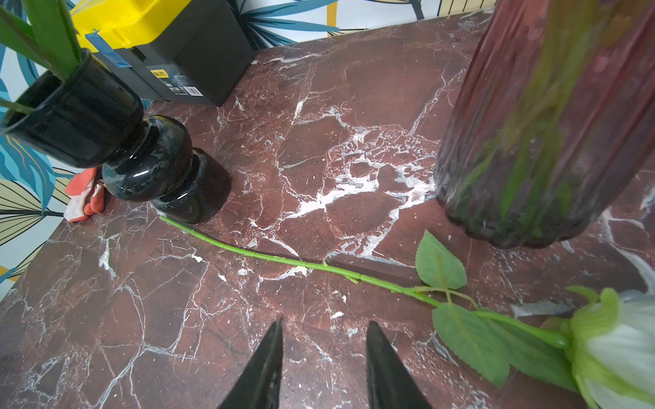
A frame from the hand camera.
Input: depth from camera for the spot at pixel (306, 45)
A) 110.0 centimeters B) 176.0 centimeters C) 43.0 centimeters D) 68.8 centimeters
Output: C
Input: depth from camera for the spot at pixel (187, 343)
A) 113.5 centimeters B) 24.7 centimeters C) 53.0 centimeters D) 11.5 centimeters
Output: B
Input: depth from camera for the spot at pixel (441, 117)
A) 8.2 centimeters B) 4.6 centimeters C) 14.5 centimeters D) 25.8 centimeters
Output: D
